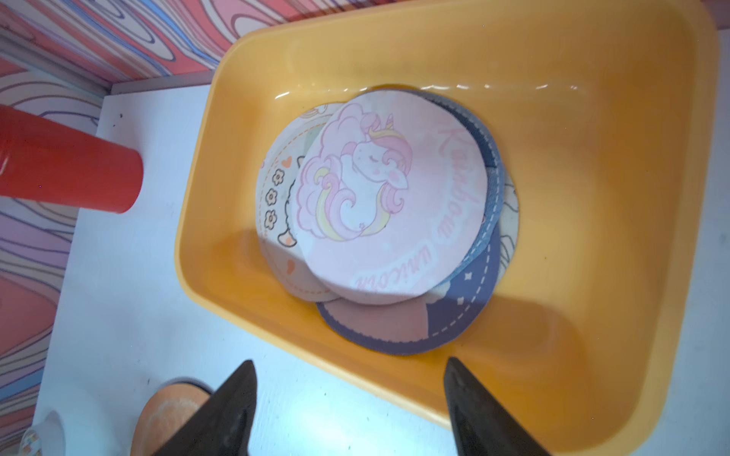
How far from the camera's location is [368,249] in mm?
230

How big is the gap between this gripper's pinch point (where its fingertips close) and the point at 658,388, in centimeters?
14.0

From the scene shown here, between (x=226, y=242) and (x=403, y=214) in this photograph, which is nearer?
(x=403, y=214)

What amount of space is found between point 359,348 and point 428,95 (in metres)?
0.22

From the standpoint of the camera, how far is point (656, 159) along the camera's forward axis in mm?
136

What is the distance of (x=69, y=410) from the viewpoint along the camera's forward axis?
1.326 feet

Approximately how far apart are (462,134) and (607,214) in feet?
0.38

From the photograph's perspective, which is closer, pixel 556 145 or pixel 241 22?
pixel 556 145

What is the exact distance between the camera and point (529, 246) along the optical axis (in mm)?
198

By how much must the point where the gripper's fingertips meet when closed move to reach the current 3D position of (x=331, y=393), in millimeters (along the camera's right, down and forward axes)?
(-24, 100, 154)

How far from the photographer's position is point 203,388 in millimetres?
309

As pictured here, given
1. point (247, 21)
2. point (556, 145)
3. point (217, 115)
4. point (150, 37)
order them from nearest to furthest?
point (556, 145) → point (217, 115) → point (247, 21) → point (150, 37)

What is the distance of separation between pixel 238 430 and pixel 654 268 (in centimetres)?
19.6

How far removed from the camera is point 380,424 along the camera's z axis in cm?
22.8

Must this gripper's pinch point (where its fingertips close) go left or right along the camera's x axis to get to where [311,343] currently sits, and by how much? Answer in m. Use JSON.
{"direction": "left", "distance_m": 0.034}

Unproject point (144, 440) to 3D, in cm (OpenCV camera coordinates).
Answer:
(-27.3, 25.6, 33.0)

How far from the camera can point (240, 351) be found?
29.5 centimetres

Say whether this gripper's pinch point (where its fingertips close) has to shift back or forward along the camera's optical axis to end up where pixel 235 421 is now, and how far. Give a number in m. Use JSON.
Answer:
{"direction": "back", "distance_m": 0.018}

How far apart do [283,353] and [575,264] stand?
27.3cm

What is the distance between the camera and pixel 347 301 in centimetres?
23.5

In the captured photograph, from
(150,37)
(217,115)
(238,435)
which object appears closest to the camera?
(238,435)

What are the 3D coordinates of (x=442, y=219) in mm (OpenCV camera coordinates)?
(71, -6, 208)

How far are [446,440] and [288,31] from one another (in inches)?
14.16

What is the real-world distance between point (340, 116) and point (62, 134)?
386 millimetres

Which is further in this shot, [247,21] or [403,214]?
[247,21]

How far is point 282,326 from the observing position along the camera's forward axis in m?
0.21

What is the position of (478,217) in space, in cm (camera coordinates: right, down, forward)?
(9.5, -0.8, 19.8)
